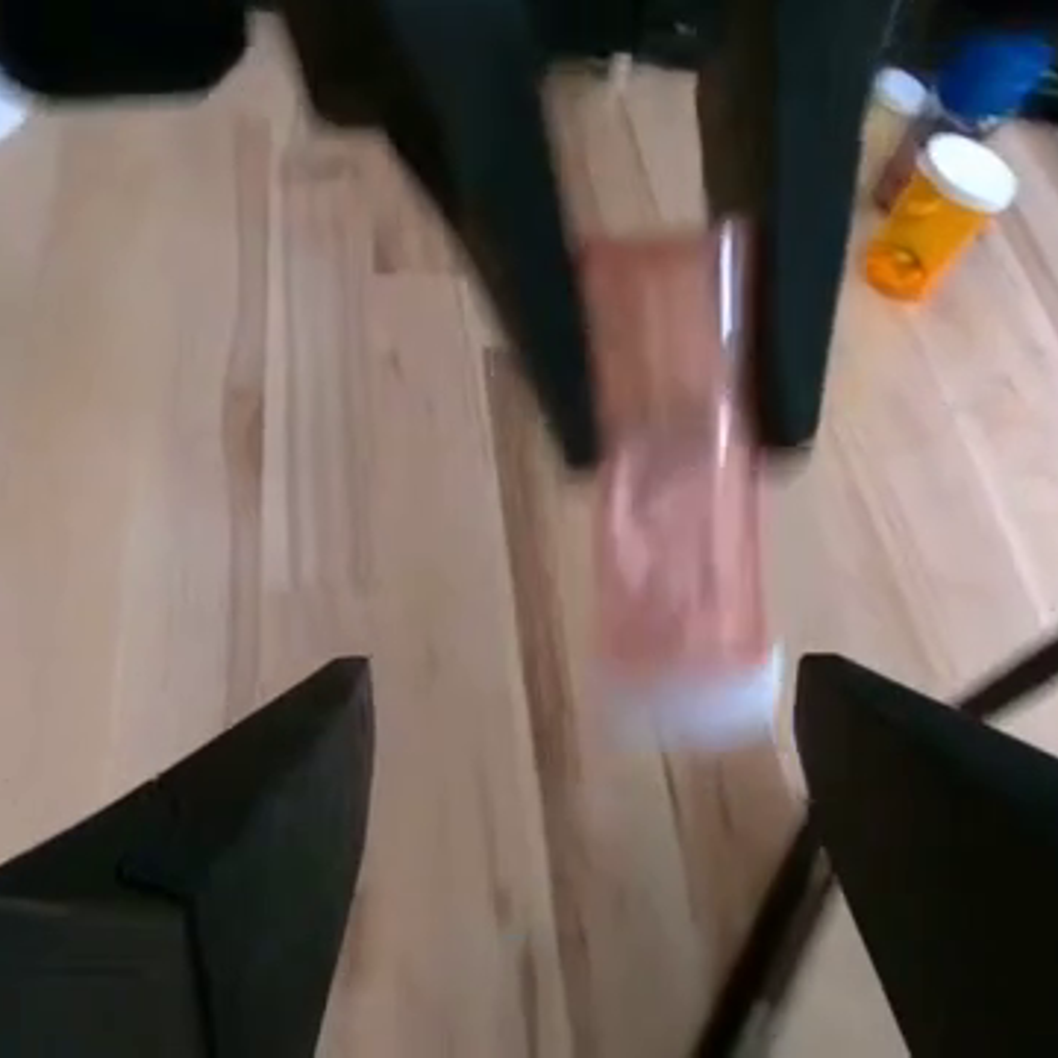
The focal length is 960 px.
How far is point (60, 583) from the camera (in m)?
0.305
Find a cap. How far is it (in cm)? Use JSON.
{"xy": [997, 69], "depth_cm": 44.7}
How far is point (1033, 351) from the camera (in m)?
0.478
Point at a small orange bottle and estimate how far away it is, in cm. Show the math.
Pixel: (965, 186)
Edge pixels: (898, 199), (972, 242)
Span in the image = √((972 − 898)² + (242 − 199)²) = 86 px
Actual span ≈ 3.9 cm
Depth = focal length × actual span ÷ span in the image = 960 × 3.9 ÷ 86 = 43.5 cm
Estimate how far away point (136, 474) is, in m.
0.331
